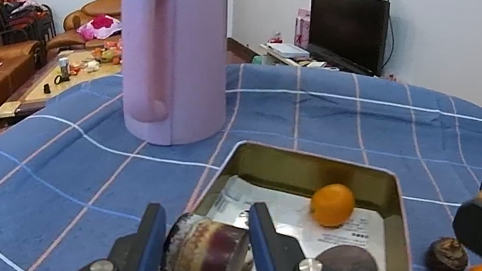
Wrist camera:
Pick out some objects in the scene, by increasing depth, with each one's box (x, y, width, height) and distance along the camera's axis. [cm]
orange fruit: [310, 184, 45, 44]; 21.4 cm
pink floral pillow: [77, 14, 44, 27]; 301.6 cm

